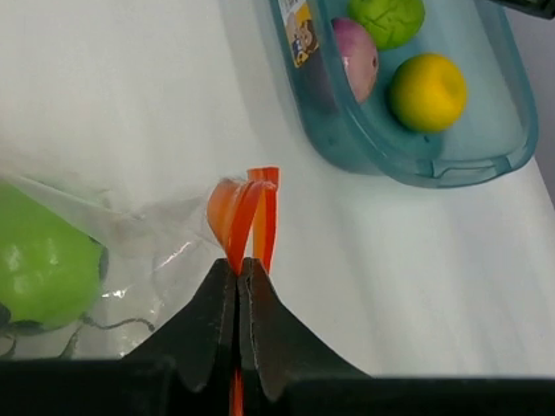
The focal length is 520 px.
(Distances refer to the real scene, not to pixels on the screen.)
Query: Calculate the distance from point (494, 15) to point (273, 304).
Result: Approximately 52.3cm.
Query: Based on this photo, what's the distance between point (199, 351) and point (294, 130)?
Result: Approximately 38.3cm.
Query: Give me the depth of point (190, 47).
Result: Approximately 41.8cm.
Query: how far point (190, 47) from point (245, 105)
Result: Approximately 6.6cm.
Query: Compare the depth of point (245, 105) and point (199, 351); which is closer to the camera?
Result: Point (199, 351).
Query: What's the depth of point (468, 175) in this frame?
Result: Approximately 43.6cm.
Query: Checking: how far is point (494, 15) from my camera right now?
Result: Approximately 53.2cm.
